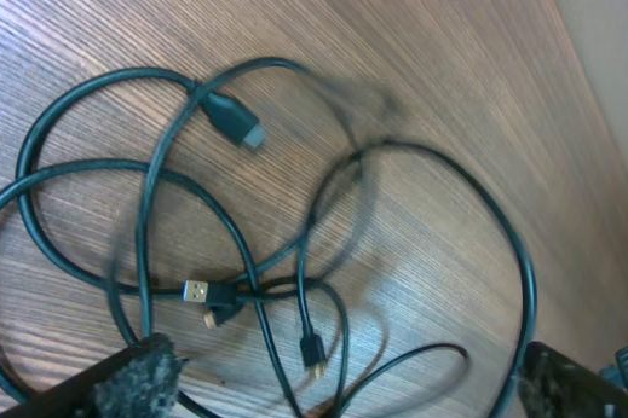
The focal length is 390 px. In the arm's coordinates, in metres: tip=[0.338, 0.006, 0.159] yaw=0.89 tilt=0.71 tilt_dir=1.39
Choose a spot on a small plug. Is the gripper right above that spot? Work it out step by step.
Small plug: pixel (312, 349)
Spot straight below the gripper: (172, 240)
Offset right in the image ≈ 0.099 m
Offset up in the image ≈ -0.099 m
Image right, in the arm's axes = (cos(yaw), sin(yaw)) = (cos(0.89), sin(0.89)) = (0.629, 0.777)
Image up, in the arm's axes = (-sin(yaw), cos(yaw)) = (-0.777, 0.629)
Move = offset right × image right + offset up × image up = 0.099 × (0.629, 0.777) + (-0.099) × (-0.777, 0.629) = (0.139, 0.015) m
Target = tip + move = (0.338, 0.006) + (0.139, 0.015) = (0.477, 0.021) m
Length of the move = √(0.139² + 0.015²) = 0.140 m
Lined up (within 0.02 m)? 0.140 ≥ 0.02, so no
